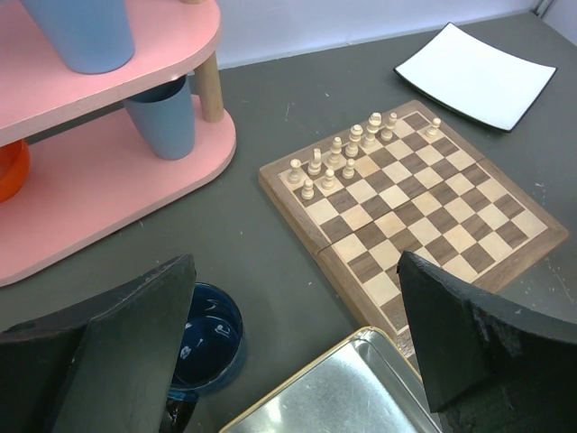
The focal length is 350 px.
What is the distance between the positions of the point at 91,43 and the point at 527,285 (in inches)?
20.35

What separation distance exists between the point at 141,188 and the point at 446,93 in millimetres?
494

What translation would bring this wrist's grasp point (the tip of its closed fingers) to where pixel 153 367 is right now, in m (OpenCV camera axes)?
(-0.044, 0.027, -0.041)

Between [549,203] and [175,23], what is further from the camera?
[549,203]

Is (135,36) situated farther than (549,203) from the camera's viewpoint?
No

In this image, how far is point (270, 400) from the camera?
34.1 centimetres

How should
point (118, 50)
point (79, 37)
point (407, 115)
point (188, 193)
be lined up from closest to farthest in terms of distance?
point (79, 37), point (118, 50), point (188, 193), point (407, 115)

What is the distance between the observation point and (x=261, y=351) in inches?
14.56

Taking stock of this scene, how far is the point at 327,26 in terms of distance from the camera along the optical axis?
2.157ft

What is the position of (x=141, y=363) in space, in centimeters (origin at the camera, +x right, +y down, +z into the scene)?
(-4.4, 4.2, 10.0)

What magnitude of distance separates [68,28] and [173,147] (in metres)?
0.188

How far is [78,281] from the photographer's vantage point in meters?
0.399

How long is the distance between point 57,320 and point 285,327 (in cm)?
32.3

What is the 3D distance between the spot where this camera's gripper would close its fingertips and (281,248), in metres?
0.286

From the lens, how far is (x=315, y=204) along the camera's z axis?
1.445 feet

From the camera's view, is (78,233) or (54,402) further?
(78,233)

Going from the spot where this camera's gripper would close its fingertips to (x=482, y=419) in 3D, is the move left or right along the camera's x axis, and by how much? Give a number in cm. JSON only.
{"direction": "right", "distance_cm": 4.4}

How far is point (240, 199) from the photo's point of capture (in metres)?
0.469

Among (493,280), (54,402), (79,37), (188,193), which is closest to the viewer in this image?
(54,402)

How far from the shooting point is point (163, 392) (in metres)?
0.116

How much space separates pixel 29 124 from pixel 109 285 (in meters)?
0.196

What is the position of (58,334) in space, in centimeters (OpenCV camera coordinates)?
(-4.5, 2.3, 6.7)

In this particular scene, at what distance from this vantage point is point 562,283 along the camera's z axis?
1.394 feet

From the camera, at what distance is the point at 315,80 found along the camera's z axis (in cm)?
60.7

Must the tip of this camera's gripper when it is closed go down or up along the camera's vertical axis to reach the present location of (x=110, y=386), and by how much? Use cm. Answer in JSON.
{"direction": "down", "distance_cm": 2.2}

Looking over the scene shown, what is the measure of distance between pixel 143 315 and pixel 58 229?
14.94 inches

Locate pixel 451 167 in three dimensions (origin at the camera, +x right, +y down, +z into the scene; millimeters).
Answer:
(217, -68, 482)
